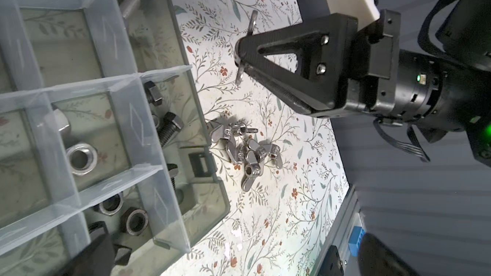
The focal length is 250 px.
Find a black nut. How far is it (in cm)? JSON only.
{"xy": [155, 96], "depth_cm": 24.0}
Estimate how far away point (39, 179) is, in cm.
18.6
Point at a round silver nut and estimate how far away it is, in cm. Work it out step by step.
Location: (81, 153)
Edges: (78, 143), (88, 173)
Apparent size = √((88 - 78)² + (173 - 143)²) = 32 px
True size ≈ 2.4 cm
Distance from the camera = focal length × true size / apparent size = 250 × 2.4 / 32 = 18.8 cm
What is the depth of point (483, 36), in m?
0.172
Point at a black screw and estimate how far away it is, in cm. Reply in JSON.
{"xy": [172, 126], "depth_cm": 25.9}
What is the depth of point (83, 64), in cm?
22.1
